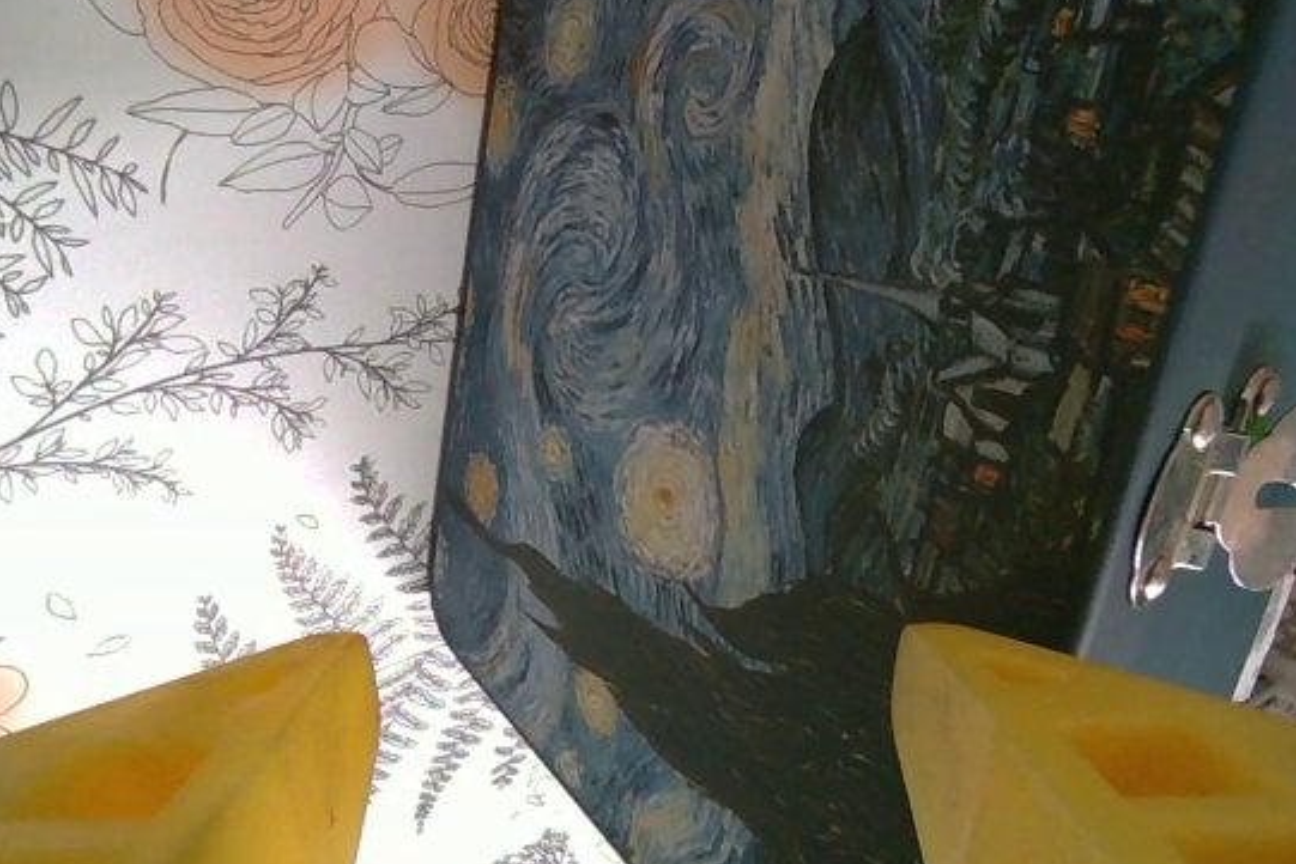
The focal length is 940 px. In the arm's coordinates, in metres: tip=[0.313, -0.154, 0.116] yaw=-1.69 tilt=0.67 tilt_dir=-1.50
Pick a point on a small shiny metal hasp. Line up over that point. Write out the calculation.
Small shiny metal hasp: pixel (1246, 496)
Going straight down, the gripper lands at: (292, 378)
Error right in the picture ~ 0.064 m
Error up in the picture ~ 0.010 m, after correcting for the viewing angle (in raw pixels, the point is below the landing spot)
Picture right, in the arm's axes = (cos(yaw), sin(yaw)) = (cos(-1.69), sin(-1.69)) = (-0.119, -0.993)
Picture up, in the arm's axes = (-sin(yaw), cos(yaw)) = (0.993, -0.119)
Move = error right * picture right + error up * picture up = 0.064 * (-0.119, -0.993) + 0.010 * (0.993, -0.119) = (0.002, -0.065) m
Goal = tip + move = (0.313, -0.154) + (0.002, -0.065) = (0.315, -0.219) m
Distance to move = sqrt(0.002**2 + (-0.065)**2) = 0.065 m
Lined up before moving (within 0.02 m)? 0.065 >= 0.02, so no
